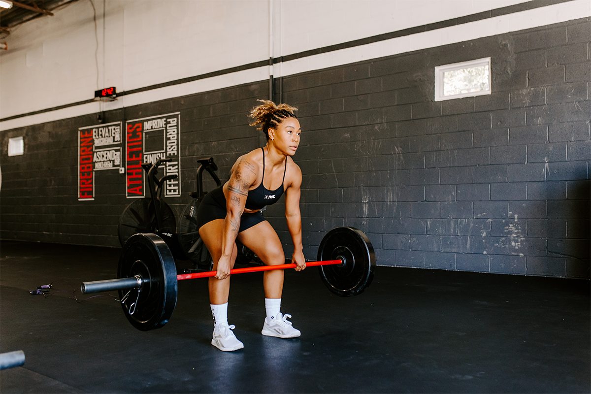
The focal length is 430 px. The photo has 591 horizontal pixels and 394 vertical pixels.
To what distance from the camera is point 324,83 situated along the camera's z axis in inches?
210

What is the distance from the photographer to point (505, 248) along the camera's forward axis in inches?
166

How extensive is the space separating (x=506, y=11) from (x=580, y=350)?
343 cm

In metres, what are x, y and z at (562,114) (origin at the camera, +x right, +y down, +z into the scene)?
(2.46, -0.75, 3.98)

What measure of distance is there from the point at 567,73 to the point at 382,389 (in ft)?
12.0

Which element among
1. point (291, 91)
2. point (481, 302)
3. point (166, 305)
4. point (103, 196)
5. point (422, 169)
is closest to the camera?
point (166, 305)

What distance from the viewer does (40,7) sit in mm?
8086

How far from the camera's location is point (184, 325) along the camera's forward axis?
2.64 metres

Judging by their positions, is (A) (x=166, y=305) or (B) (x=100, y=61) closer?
(A) (x=166, y=305)

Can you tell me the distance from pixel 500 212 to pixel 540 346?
91.4 inches

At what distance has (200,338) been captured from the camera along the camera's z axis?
7.84 ft

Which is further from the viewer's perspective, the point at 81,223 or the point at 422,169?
the point at 81,223

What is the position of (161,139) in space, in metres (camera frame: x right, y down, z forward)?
(-2.09, -0.90, 6.77)

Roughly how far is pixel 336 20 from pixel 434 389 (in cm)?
452

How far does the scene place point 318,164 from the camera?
534cm

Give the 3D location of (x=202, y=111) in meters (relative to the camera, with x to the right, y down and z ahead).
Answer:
(-1.35, -1.25, 6.31)

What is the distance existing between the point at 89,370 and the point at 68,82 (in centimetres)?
740

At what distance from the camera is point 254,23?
5.79 metres

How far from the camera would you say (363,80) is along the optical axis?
505 centimetres

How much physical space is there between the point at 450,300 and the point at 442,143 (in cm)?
194

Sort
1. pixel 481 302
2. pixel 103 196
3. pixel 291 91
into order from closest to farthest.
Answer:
pixel 481 302 → pixel 291 91 → pixel 103 196

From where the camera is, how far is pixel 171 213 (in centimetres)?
512

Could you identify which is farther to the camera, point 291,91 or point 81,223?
point 81,223
